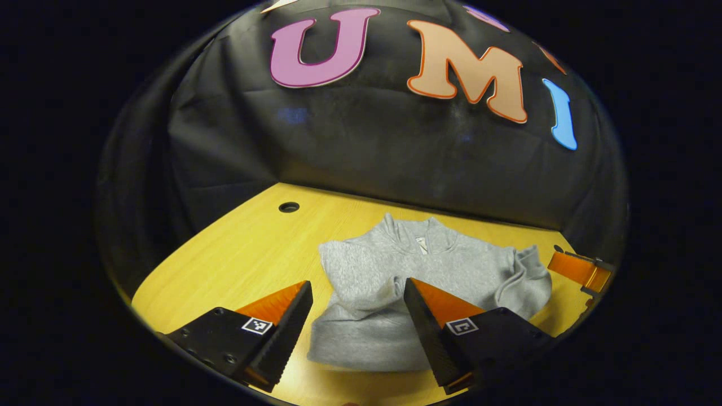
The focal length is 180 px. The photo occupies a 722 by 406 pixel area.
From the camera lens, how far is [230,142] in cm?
43.7

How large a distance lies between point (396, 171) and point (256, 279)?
15.11 inches

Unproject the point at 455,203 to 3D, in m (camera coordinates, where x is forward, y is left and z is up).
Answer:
(0.424, -0.246, 0.011)

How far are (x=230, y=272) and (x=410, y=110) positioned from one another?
488 millimetres

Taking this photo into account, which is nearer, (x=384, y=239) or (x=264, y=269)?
(x=264, y=269)

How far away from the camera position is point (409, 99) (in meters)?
0.315

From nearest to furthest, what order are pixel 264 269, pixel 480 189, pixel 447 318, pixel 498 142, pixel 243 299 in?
pixel 447 318, pixel 243 299, pixel 264 269, pixel 498 142, pixel 480 189

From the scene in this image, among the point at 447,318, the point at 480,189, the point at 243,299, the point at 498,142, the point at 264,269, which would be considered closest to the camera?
the point at 447,318

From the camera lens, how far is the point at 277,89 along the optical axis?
353 mm

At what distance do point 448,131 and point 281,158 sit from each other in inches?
17.85

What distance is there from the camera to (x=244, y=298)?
0.177 meters

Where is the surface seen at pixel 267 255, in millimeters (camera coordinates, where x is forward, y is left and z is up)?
(263, 157, -92)

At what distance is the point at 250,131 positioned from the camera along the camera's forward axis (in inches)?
17.34

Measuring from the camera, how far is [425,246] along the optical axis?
0.320 metres

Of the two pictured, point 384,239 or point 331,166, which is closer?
point 384,239

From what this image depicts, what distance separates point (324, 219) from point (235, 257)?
210 millimetres

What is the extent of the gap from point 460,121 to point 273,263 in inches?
18.99

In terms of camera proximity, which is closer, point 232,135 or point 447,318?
point 447,318

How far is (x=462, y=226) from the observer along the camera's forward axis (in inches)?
16.29

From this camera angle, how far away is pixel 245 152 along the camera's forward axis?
1.541 ft

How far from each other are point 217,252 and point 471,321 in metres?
0.371

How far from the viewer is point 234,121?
0.407m

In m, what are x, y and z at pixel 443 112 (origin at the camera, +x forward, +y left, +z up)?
(0.313, -0.180, 0.234)
